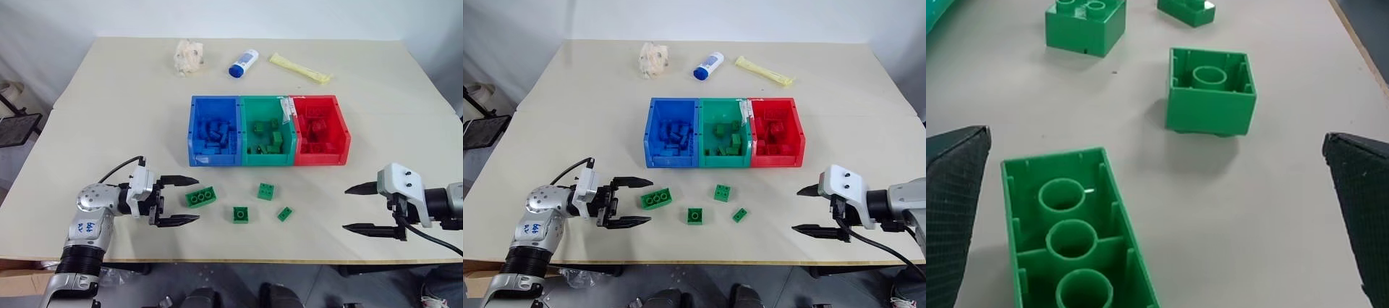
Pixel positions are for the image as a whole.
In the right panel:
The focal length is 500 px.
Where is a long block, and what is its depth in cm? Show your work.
Pixel: (1082, 270)
Edges: (1013, 270), (1139, 250)
Size in pixels = √((1139 − 1013)² + (270 − 250)²) = 128 px
Real size ≈ 2.8 cm
Depth = focal length × real size / size in pixels = 500 × 2.8 / 128 = 10.9 cm
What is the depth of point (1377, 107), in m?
0.212
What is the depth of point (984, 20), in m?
0.262
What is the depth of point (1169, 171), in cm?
17.8
